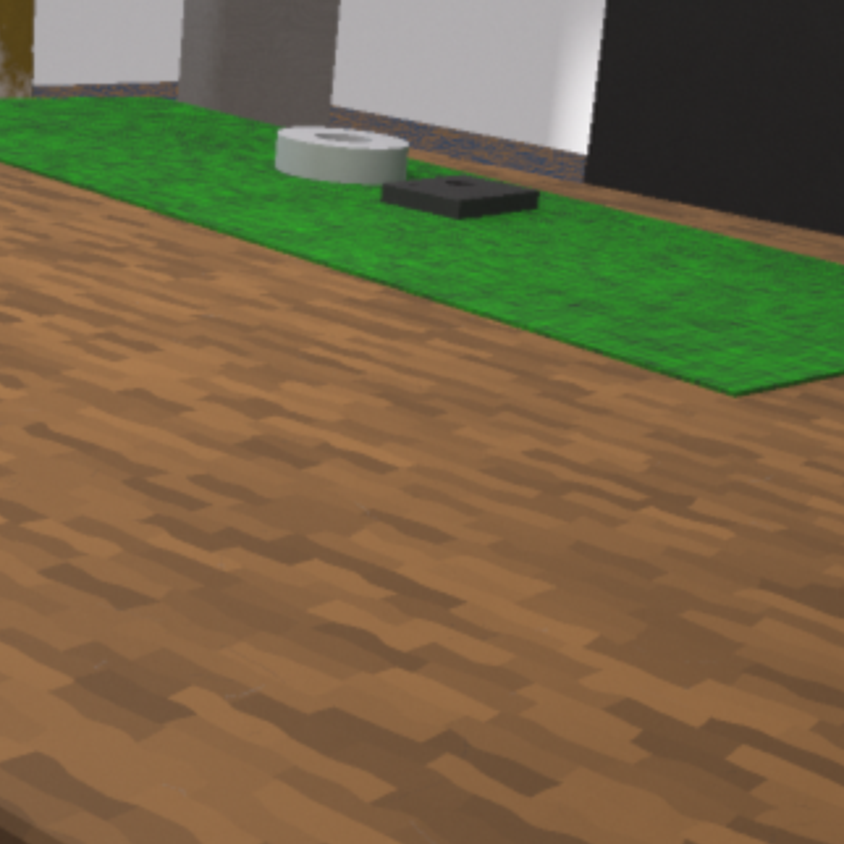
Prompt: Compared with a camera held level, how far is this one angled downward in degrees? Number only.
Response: 16

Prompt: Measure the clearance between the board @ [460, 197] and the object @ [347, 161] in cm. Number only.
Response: 3.5

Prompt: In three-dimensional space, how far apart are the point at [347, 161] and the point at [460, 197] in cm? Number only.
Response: 9.3

